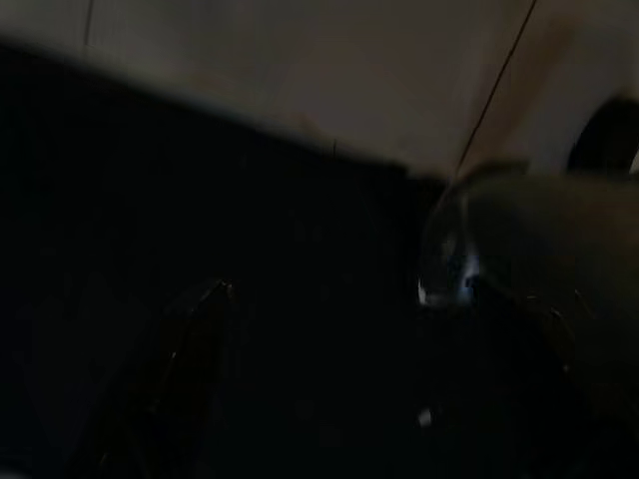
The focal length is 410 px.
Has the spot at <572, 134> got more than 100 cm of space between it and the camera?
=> no
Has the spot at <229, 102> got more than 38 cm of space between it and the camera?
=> yes
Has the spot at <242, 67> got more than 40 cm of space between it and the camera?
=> yes
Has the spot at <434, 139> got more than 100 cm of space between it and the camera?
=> no
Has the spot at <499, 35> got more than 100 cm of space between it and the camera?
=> no
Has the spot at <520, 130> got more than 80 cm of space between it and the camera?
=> no
